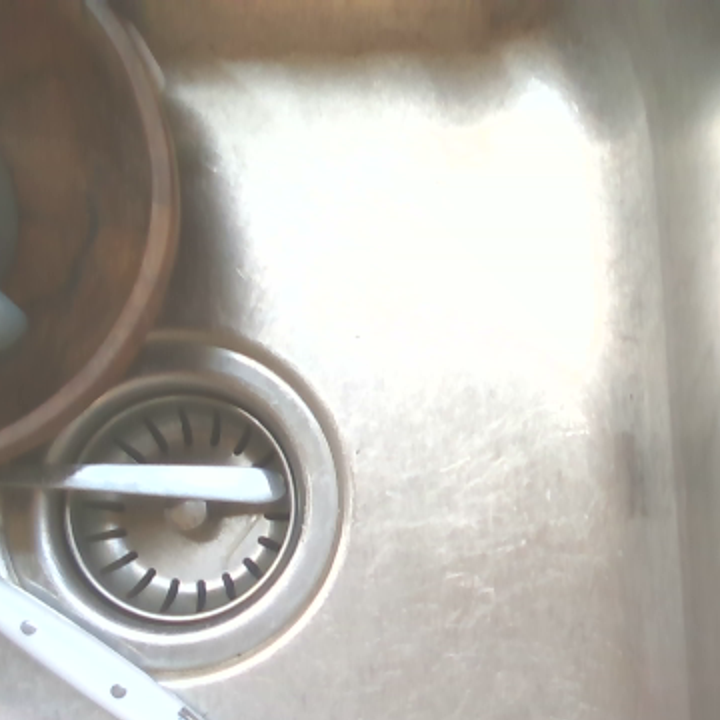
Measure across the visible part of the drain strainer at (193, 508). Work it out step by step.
Real size ≈ 8.0 cm
Opposite edges: (66, 515), (294, 503)
Size in pixels = √((294 - 66)² + (515 - 503)²) = 228 px
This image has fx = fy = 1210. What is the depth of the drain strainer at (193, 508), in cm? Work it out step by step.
Distance = focal length × real size / size in pixels = 1210 × 8.0 / 228 = 42.5 cm
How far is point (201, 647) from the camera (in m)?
0.42
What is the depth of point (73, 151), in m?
0.41
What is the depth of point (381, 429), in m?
0.43
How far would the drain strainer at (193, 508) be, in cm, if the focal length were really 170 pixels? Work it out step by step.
Distance = focal length × real size / size in pixels = 170 × 8.0 / 228 = 6.0 cm
